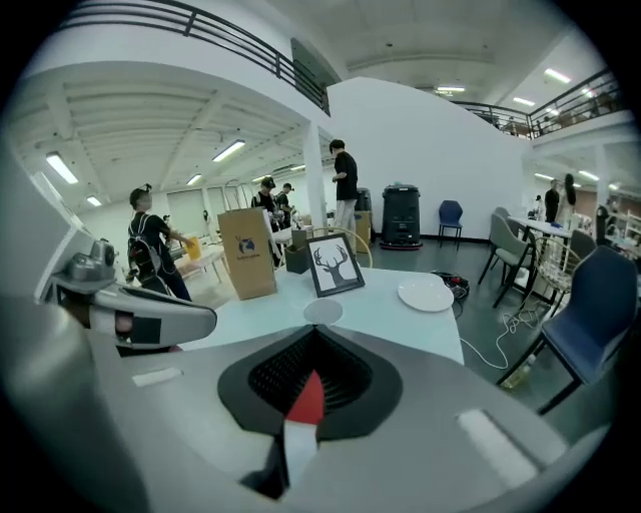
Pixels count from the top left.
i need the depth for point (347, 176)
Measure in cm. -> about 174 centimeters
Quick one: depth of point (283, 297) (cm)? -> about 45 centimeters
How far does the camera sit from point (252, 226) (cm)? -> about 39 centimeters
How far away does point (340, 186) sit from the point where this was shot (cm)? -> about 184 centimeters
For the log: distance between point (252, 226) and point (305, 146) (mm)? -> about 2669 millimeters
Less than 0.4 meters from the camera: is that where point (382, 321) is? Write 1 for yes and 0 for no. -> 1
